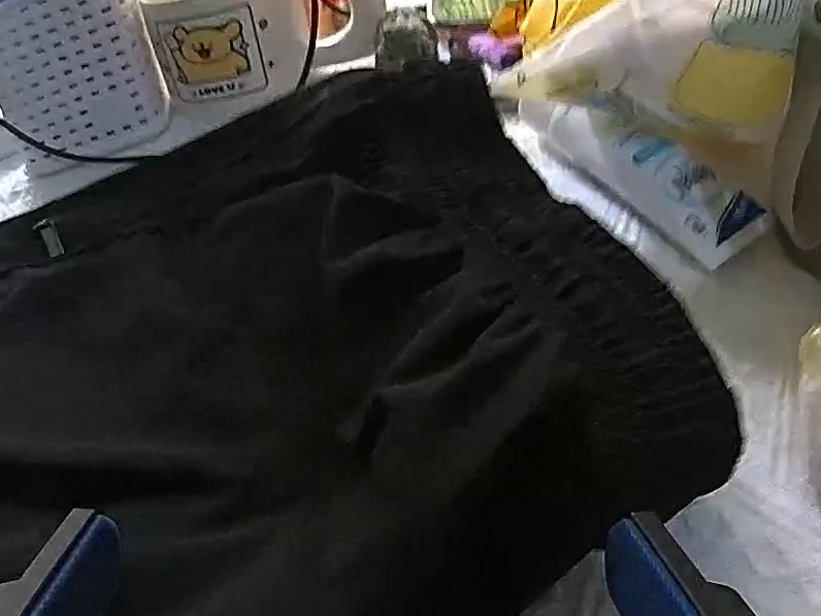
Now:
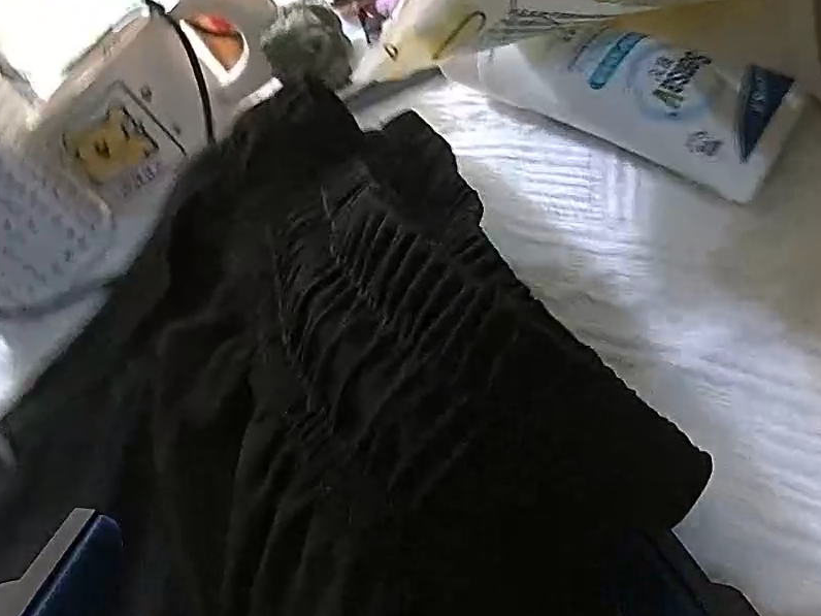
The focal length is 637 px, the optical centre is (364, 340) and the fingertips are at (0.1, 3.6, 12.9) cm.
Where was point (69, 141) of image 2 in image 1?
[181, 30]
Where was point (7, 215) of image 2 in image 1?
[96, 70]
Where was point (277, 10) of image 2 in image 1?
[393, 8]
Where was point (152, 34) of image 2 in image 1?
out of view
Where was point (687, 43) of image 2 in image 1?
[703, 160]
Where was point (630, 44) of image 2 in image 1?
[667, 145]
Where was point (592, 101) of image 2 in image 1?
[629, 170]
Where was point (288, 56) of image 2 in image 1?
[401, 48]
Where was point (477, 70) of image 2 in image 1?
[549, 119]
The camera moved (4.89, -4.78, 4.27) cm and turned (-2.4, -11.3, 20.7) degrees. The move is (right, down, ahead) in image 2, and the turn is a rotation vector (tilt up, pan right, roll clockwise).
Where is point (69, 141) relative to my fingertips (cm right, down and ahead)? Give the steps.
Match in image 1: (181, 30)
Lens distortion: noticeable, but triangulation still works here
Without the rotation = (181, 30) rotated by (2.4, 11.3, -20.7) degrees = (209, 75)
Shift in x = 209 - 69 = 140 px
Pixels from centre = 209 - 364 = -155 px
Depth = (focal length × move right - pixels from centre × move ahead) / shift = (637 × 4.89 - (-155) × 4.27) / 140 = (3114.93 - (-661.85)) / 140 = 3776.78 / 140 = 27.0 cm
Right of the camera ≈ -14.1 cm
Down from the camera ≈ -9.4 cm
Offset = (right, down, depth) - fingertips = (-14.1, -9.4, 27.0) - (0.1, 3.6, 12.9) = (-14.2, -13.0, 14.1) cm
Between the fingers? no
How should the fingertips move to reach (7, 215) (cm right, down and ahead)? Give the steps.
Match in image 1: (96, 70)
Lens distortion: noticeable, but triangulation still works here
Without the rotation = (96, 70) rotated by (2.4, 11.3, -20.7) degrees = (153, 144)
Shift in x = 153 - 7 = 146 px
Pixels from centre = 153 - 364 = -211 px
Depth = (focal length × move right - pixels from centre × move ahead) / shift = (637 × 4.89 - (-211) × 4.27) / 146 = (3114.93 - (-900.97)) / 146 = 4015.9 / 146 = 27.5 cm
Right of the camera ≈ -17.6 cm
Down from the camera ≈ -6.2 cm
Offset = (right, down, depth) - fingertips = (-17.6, -6.2, 27.5) - (0.1, 3.6, 12.9) = (-17.7, -9.8, 14.6) cm
Between the fingers? no
